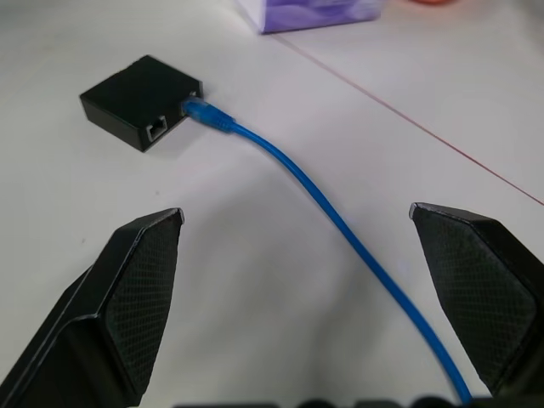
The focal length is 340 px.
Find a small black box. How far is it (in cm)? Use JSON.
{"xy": [134, 105], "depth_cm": 18.6}
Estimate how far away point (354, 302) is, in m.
0.15
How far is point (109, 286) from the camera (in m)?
0.06
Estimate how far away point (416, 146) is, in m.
0.22
